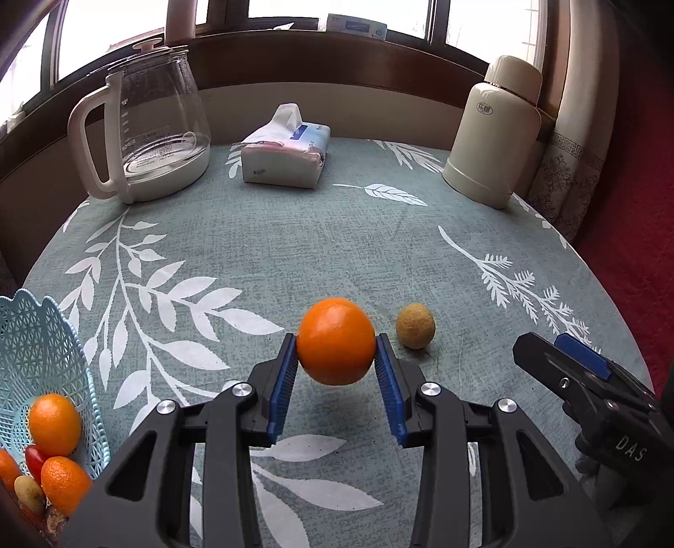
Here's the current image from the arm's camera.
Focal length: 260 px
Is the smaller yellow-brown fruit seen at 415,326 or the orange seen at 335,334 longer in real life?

The orange

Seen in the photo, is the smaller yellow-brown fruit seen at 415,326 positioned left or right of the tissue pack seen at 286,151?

Right

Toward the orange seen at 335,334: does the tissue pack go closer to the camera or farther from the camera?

Closer

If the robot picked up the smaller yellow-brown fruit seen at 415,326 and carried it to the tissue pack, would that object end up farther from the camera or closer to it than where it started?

Farther

